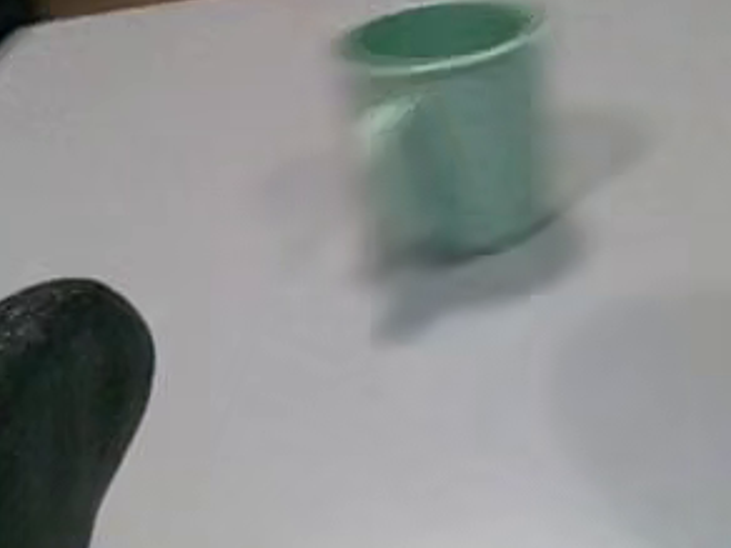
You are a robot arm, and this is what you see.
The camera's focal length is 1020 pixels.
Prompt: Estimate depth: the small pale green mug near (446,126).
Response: 34.5 centimeters or so.

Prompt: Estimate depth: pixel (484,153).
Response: 35.3 centimeters or so.

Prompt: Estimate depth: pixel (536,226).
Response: 37.9 centimeters or so.

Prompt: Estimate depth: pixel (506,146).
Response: 35.6 centimeters or so.

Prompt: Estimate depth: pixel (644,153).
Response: 41.8 centimeters or so.

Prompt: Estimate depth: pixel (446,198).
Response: 36.0 centimeters or so.

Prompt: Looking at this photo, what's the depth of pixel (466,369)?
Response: Pixel (466,369) sits about 31.8 centimeters away.

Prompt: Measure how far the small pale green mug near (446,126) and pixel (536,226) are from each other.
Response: approx 6.0 centimeters

